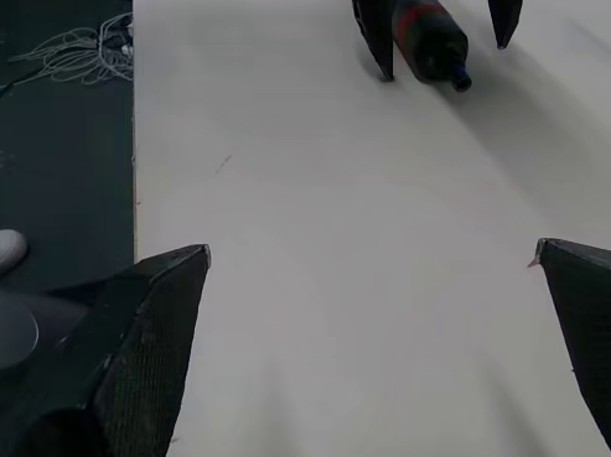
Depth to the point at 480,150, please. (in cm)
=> 24.9 centimeters
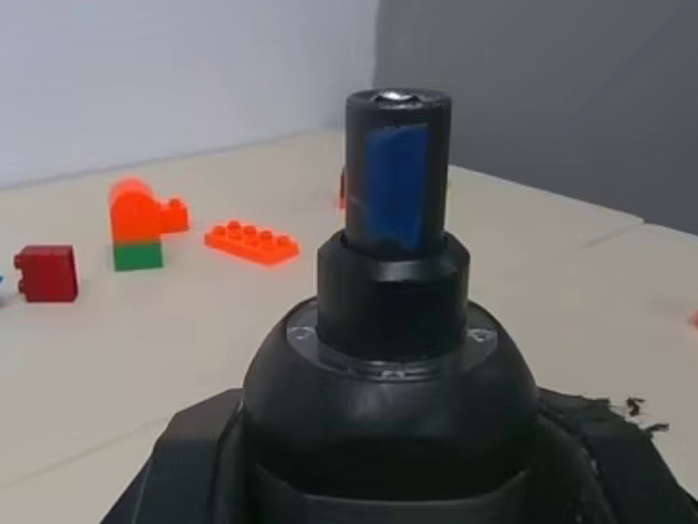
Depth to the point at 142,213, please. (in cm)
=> 48.1 centimeters
